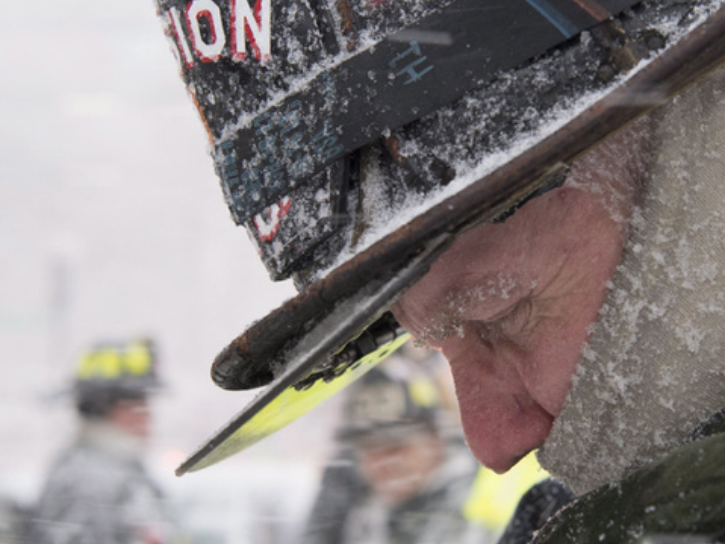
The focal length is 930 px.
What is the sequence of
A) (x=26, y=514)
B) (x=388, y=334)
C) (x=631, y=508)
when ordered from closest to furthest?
(x=631, y=508), (x=388, y=334), (x=26, y=514)

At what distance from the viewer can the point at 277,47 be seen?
1.14 metres

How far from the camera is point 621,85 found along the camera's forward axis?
0.88 m

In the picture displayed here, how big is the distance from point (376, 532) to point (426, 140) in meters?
3.42

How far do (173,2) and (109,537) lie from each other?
12.0 ft

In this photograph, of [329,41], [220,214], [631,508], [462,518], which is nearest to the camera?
[631,508]

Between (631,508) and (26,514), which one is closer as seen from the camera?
(631,508)

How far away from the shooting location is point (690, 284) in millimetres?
1019

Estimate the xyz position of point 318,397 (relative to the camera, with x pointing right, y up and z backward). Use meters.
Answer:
(-0.07, -0.22, -1.62)

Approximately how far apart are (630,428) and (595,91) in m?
0.42

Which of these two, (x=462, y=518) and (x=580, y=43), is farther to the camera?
(x=462, y=518)

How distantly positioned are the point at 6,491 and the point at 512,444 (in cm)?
595

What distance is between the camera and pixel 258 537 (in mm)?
6778

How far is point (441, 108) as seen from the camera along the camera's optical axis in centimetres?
102

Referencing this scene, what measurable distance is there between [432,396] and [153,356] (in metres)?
2.00

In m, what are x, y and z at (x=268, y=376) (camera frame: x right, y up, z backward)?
(-0.13, -0.15, -1.34)

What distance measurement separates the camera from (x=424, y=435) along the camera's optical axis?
423 cm

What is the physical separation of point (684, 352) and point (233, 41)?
667 mm

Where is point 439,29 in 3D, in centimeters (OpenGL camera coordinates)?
(9, 26, -102)

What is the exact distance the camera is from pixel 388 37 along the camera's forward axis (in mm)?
1057

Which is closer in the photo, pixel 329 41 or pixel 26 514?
pixel 329 41

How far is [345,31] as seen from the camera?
3.59 feet

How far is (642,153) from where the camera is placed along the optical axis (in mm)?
1127
